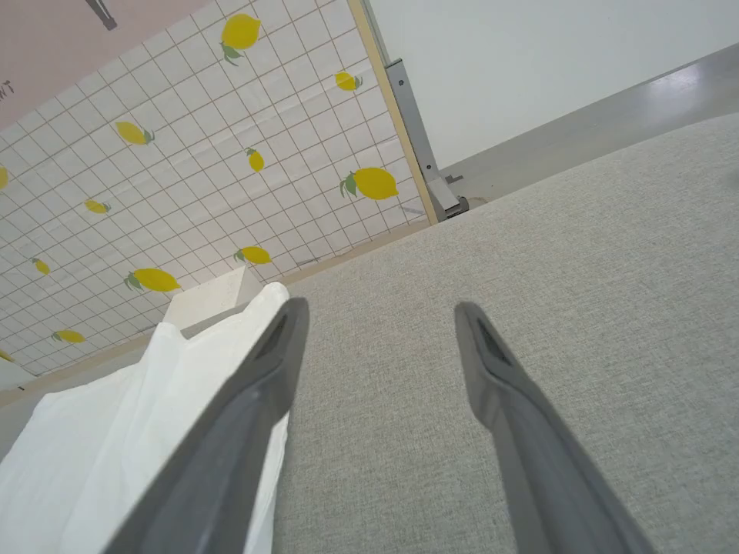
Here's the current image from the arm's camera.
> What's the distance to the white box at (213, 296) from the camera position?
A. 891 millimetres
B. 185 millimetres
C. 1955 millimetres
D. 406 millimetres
A
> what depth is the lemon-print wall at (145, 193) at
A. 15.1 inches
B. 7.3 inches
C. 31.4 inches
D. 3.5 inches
C
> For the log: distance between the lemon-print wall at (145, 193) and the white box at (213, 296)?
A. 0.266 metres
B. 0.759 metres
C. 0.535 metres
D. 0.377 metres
A
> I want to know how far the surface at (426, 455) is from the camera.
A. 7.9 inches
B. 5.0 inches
A
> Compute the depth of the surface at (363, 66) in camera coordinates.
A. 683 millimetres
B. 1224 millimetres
A
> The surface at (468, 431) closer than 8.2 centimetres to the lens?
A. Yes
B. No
B
